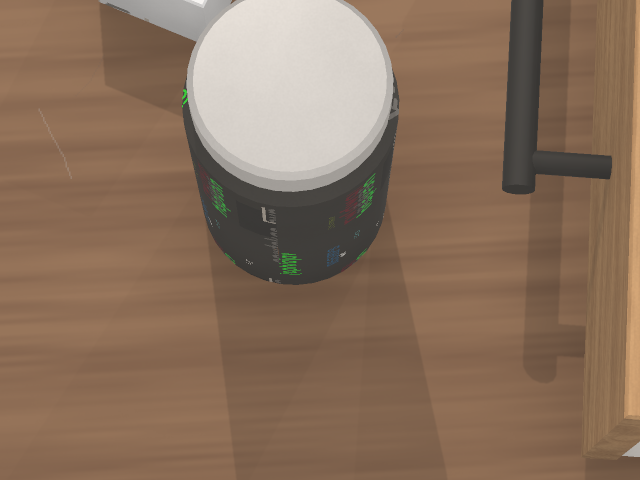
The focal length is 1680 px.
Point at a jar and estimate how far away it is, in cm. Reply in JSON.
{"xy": [291, 135], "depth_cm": 48.4}
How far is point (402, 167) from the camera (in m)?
0.611
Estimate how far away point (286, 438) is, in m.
0.584
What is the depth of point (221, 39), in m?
0.492
